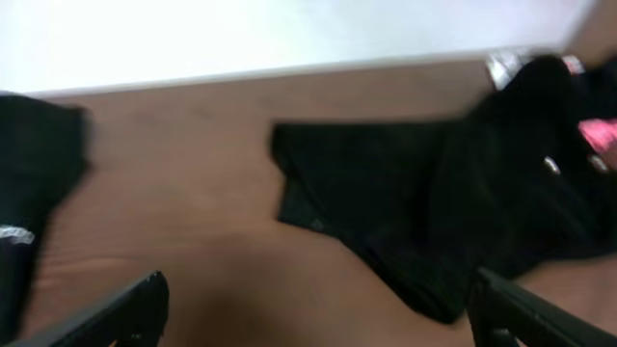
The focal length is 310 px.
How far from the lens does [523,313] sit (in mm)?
70

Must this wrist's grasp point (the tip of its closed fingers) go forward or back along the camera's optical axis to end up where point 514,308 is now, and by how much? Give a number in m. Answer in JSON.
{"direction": "back", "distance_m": 0.023}

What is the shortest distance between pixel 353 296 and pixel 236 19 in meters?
0.47

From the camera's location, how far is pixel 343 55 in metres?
0.66

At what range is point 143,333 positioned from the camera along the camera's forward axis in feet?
0.27

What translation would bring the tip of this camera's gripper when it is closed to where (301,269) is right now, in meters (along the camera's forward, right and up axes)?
(0.221, -0.009, -0.063)

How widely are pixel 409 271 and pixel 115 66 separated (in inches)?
20.94

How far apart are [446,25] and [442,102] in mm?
261

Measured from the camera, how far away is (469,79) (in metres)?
0.66

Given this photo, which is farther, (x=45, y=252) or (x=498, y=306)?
(x=45, y=252)

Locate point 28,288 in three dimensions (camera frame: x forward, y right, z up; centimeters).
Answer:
(27.6, -25.2, -10.2)

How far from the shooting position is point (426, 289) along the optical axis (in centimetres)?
31.1

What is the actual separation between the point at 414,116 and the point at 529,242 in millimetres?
264

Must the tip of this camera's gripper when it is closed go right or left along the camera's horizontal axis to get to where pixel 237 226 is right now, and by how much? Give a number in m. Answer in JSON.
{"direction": "left", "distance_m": 0.080}

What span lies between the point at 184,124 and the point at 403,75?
0.44 metres

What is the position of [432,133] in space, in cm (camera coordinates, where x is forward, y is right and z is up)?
(48.6, 18.8, 6.3)

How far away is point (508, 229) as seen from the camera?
36.4 centimetres

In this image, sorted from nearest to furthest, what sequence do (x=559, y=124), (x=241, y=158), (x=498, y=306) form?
(x=498, y=306)
(x=241, y=158)
(x=559, y=124)

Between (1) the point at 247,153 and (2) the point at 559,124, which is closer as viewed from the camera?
(1) the point at 247,153

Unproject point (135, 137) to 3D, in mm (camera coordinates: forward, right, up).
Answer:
(430, -243, 51)

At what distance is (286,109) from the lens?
51.3cm

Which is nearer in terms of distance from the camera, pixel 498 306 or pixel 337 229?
pixel 498 306

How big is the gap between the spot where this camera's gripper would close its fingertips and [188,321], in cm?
22.6

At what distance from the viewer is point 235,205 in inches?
14.36

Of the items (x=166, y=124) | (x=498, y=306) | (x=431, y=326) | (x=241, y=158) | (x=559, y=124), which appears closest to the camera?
(x=498, y=306)

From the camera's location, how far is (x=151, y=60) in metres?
0.52

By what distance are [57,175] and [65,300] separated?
14.6 centimetres
